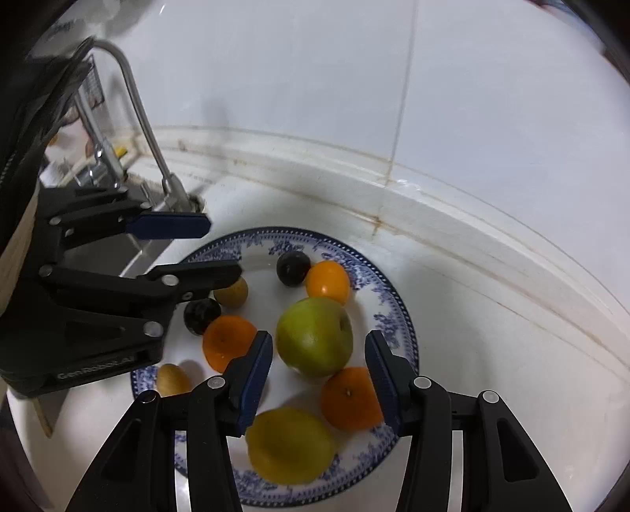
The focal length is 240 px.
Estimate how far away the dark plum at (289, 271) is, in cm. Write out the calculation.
True size ≈ 2.9 cm
Endpoints: (283, 284), (300, 251)
Size in pixels = √((300 - 283)² + (284 - 251)²) = 37 px
Distance = focal length · true size / size in pixels = 240 · 2.9 / 37 = 18.8 cm
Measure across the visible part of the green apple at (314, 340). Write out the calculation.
True size ≈ 4.7 cm
Endpoints: (314, 297), (314, 377)
Size in pixels = 377 - 297 = 80 px
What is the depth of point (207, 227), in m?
0.151
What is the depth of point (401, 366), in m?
0.086
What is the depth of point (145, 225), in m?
0.115
